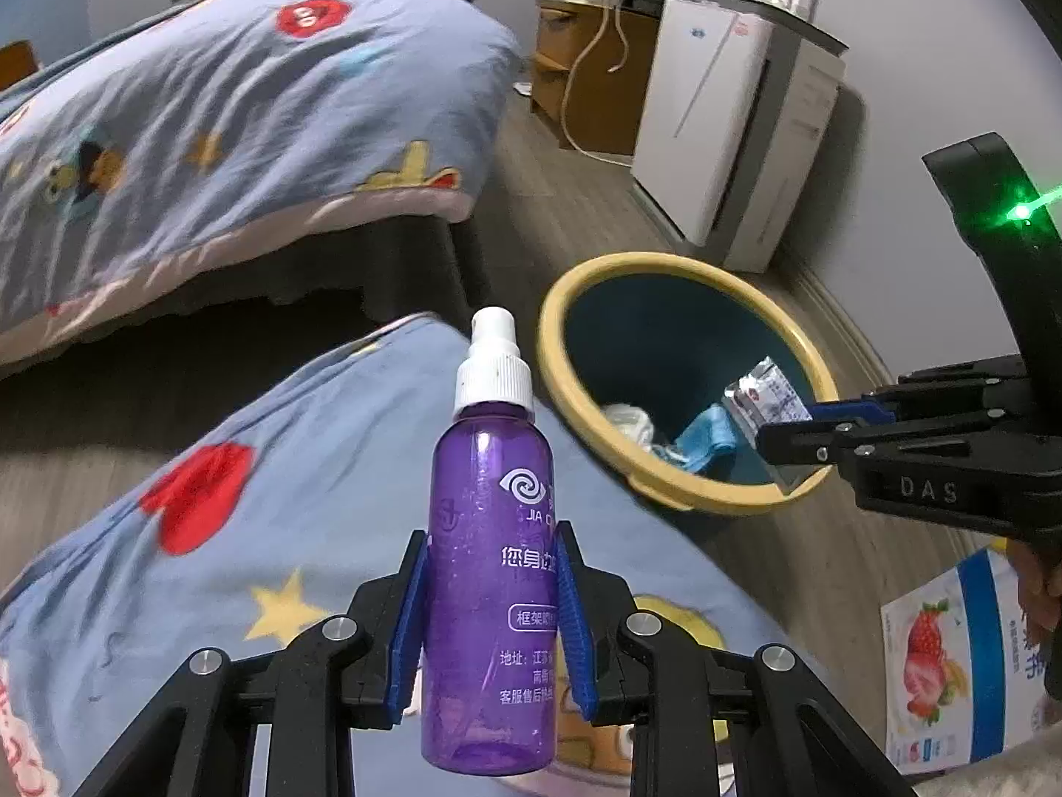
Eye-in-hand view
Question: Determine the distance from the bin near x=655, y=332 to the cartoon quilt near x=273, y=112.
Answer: 43 cm

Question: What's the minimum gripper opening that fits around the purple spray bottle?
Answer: 3 cm

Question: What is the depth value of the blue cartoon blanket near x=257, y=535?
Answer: 25 cm

